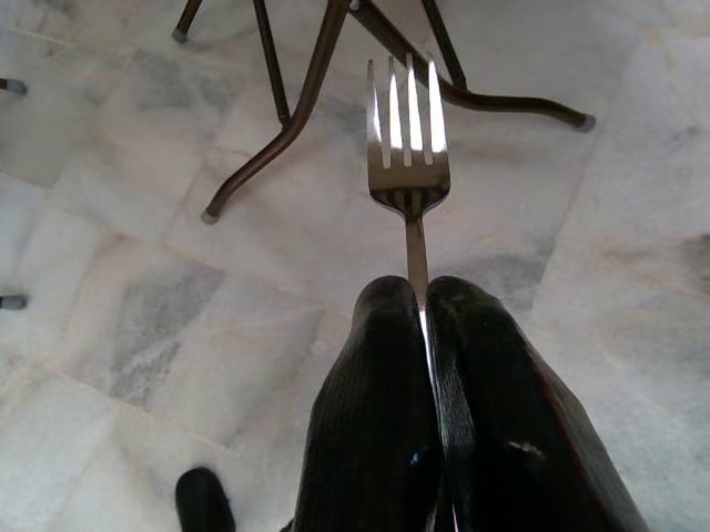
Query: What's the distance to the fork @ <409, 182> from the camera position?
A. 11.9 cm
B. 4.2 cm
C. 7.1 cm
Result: A
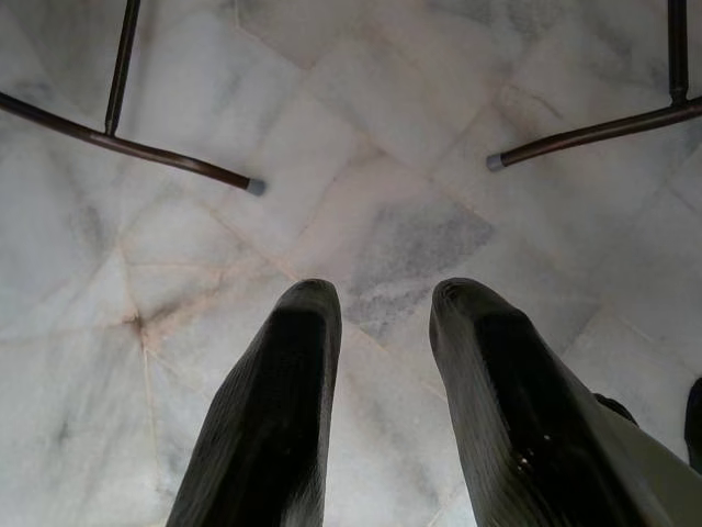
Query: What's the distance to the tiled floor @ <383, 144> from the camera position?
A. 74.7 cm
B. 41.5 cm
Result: A
